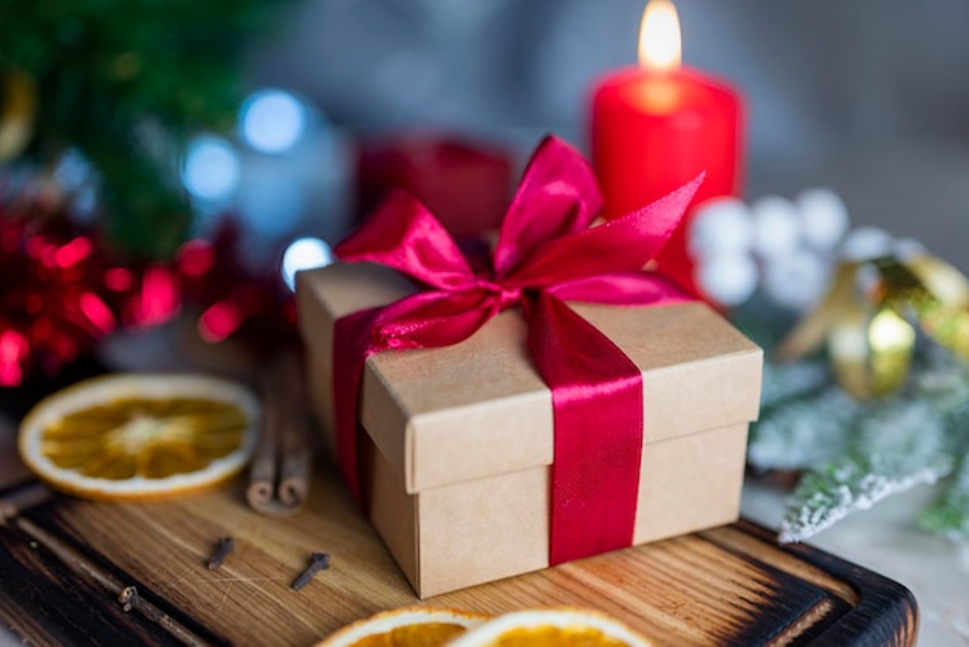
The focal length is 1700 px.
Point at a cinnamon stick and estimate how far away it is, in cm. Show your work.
Position in the image: (282, 443)
Endpoints: (277, 516), (288, 353)
Apparent span = √((288 − 277)² + (516 − 353)²) = 163 px
Actual span ≈ 4.7 cm
Depth = focal length × actual span / apparent span = 1700 × 4.7 / 163 = 49.0 cm
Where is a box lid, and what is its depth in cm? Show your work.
Position in the image: (511, 395)
Endpoints: (316, 353), (757, 381)
Apparent span = √((757 − 316)² + (381 − 353)²) = 442 px
Actual span ≈ 11.3 cm
Depth = focal length × actual span / apparent span = 1700 × 11.3 / 442 = 43.5 cm
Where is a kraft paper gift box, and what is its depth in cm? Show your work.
Position in the image: (502, 426)
Endpoints: (325, 426), (743, 431)
Apparent span = √((743 − 325)² + (431 − 426)²) = 418 px
Actual span ≈ 10.7 cm
Depth = focal length × actual span / apparent span = 1700 × 10.7 / 418 = 43.5 cm
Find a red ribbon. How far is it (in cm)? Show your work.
Position in the image: (556, 332)
Endpoints: (401, 192), (630, 542)
Apparent span = √((630 − 401)² + (542 − 192)²) = 418 px
Actual span ≈ 11.2 cm
Depth = focal length × actual span / apparent span = 1700 × 11.2 / 418 = 45.6 cm
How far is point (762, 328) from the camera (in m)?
0.561
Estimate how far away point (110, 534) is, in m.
0.463
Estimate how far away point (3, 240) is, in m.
0.556
